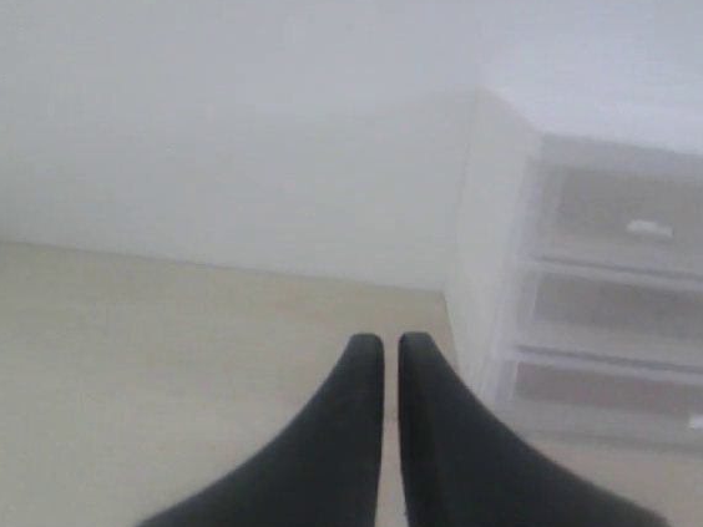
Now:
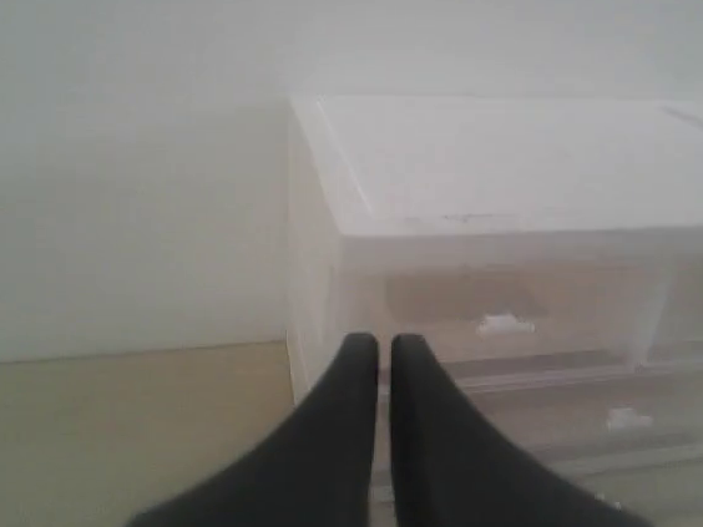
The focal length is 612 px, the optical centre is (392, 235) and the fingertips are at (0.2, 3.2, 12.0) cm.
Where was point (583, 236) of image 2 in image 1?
out of view
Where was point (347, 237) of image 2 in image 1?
[545, 134]
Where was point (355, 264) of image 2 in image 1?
[549, 156]
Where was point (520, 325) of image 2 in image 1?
[661, 230]
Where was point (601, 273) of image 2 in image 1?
out of view
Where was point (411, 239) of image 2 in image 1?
[593, 140]
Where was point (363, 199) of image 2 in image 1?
[553, 124]
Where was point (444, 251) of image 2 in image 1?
[615, 152]
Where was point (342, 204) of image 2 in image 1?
[538, 123]
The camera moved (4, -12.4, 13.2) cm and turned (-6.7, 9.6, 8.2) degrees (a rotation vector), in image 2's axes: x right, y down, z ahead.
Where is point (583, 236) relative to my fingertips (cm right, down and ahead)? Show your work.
Same point in image 1: out of view, so can't triangulate
Depth ≈ 29.8 cm
Right of the camera = (x - centre x) × depth / focal length = (583 - 392) × 29.8 / 612 = 9.3 cm
Down from the camera = (y - centre y) × depth / focal length = (236 - 235) × 29.8 / 612 = 0.0 cm
Offset = (right, down, depth) - fingertips = (9.3, 0.0, 29.8) - (0.2, 3.2, 12.0) = (9.1, -3.2, 17.8) cm
Is that point where the fingertips would close? no
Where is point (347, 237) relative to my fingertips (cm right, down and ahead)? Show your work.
Same point in image 1: (545, 134)
Lens distortion: small
Without the rotation = (545, 134) rotated by (6.7, -9.6, -8.2) degrees = (421, 49)
Parallax in y = 49 - 237 = -188 px
Pixels from centre = 49 - 235 = -186 px
Depth = (focal length × move down - pixels from centre × move ahead) / parallax = (612 × (-12.4) - (-186) × 13.2) / (-188) = (-7588.8 - (-2455.2)) / (-188) = -5133.6 / (-188) = 27.3 cm
Right of the camera = (x - centre x) × depth / focal length = (347 - 392) × 27.3 / 612 = -2.0 cm
Down from the camera = (y - centre y) × depth / focal length = (237 - 235) × 27.3 / 612 = 0.1 cm
Offset = (right, down, depth) - fingertips = (-2.0, 0.1, 27.3) - (0.2, 3.2, 12.0) = (-2.2, -3.1, 15.3) cm
Is that point where the fingertips would close? no
